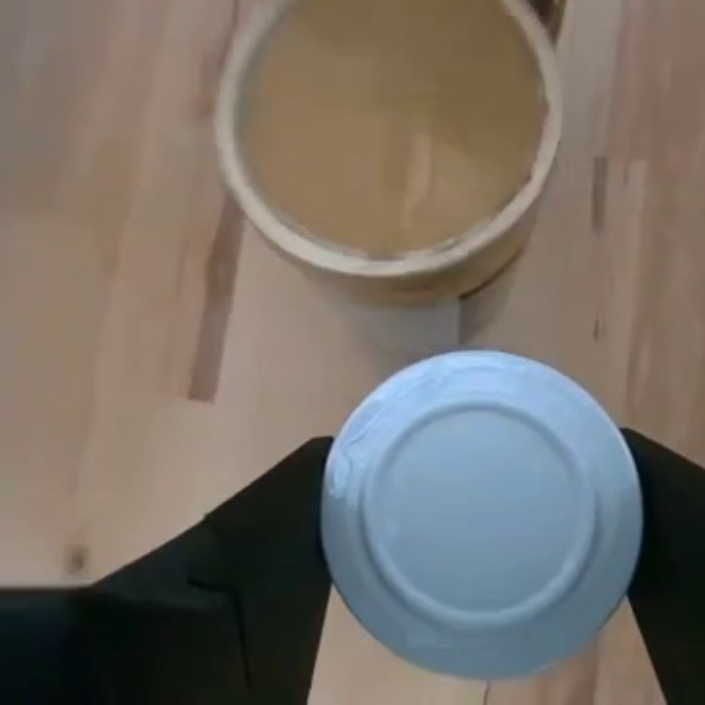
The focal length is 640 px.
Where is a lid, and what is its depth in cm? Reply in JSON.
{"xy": [480, 490], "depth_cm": 8.6}
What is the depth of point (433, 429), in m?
0.09
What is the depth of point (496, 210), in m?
0.10
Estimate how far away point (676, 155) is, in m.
0.21
